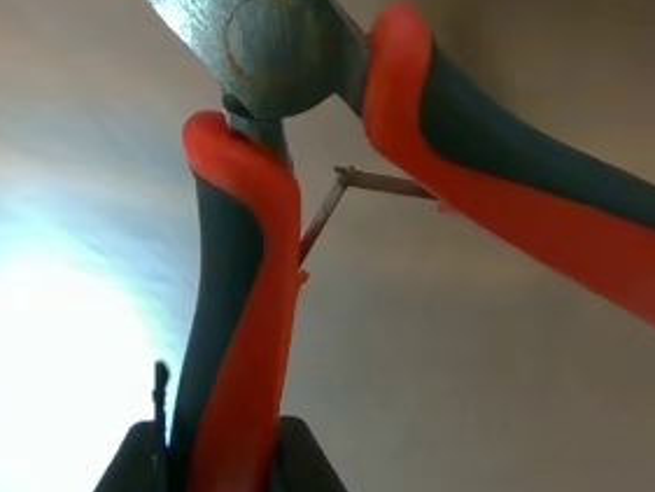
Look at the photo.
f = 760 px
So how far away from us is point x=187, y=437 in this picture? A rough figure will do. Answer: about 83 millimeters
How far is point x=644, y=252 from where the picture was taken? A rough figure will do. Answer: about 97 millimeters
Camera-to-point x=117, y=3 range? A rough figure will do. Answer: about 174 millimeters
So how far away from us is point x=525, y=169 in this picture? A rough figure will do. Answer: about 90 millimeters
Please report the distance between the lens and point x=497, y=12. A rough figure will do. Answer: about 178 millimeters
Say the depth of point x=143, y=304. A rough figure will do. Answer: about 197 millimeters
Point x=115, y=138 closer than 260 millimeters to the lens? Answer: yes
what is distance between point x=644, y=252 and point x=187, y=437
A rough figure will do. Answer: about 58 millimeters
